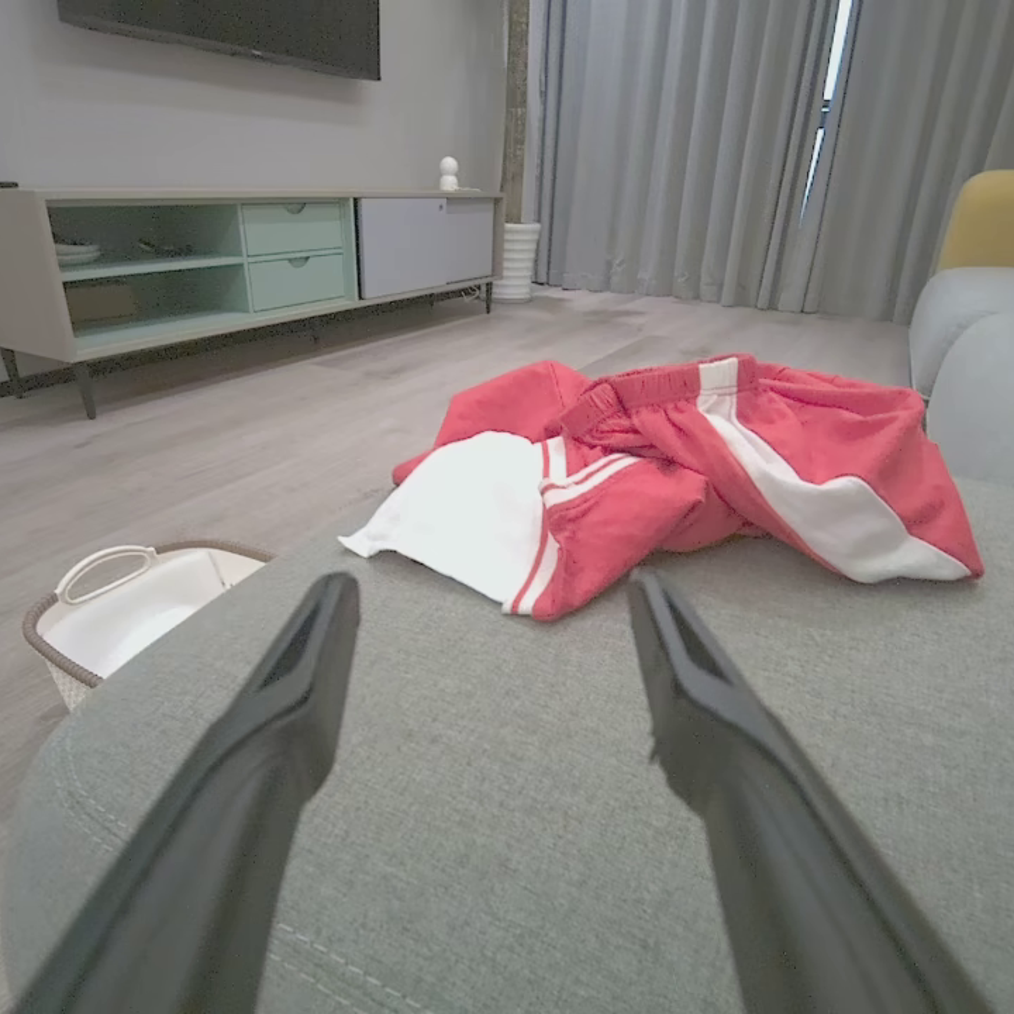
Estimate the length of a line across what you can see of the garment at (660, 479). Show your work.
Actual size: about 28.3 cm
Opposite edges: (380, 507), (938, 452)
Size in pixels = sqrt((938 - 380)^2 + (507 - 452)^2) = 561 px
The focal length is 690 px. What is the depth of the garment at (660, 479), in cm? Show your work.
Distance from the camera = focal length * actual size / size in pixels = 690 * 28.3 / 561 = 34.8 cm
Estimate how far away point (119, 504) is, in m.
1.265
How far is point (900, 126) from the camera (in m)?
3.015
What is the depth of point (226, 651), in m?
0.297
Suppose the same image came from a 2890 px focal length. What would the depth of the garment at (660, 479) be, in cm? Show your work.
Distance from the camera = focal length * actual size / size in pixels = 2890 * 28.3 / 561 = 145.8 cm
